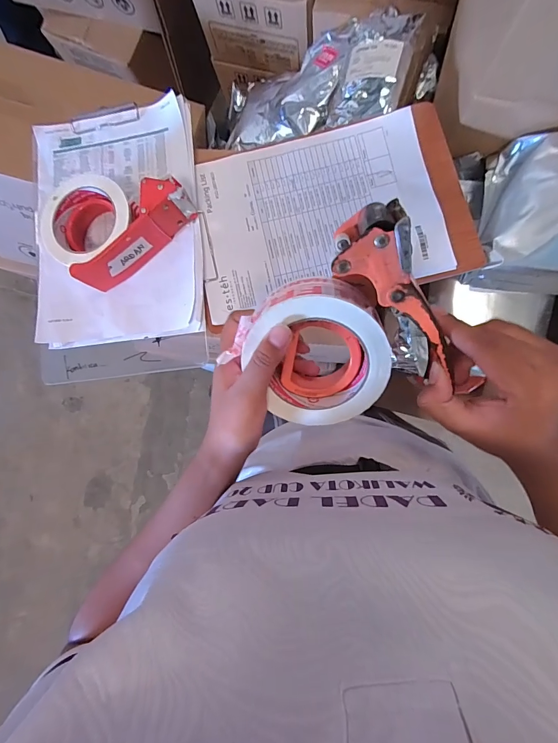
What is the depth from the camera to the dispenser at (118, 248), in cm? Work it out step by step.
Opposite edges: (70, 276), (174, 178)
True span across the line of sight: about 17.0 cm
Span in the image = sqrt((174 - 70)^2 + (276 - 178)^2) = 143 px
Focal length: about 350 px
Distance from the camera = focal length * true span / span in the image = 350 * 17.0 / 143 = 41.6 cm
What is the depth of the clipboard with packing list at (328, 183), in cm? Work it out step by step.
Opposite edges: (204, 250), (461, 186)
True span across the line of sight: about 32.5 cm
Span in the image = sqrt((461 - 204)^2 + (250 - 186)^2) = 265 px
Distance from the camera = focal length * true span / span in the image = 350 * 32.5 / 265 = 42.9 cm
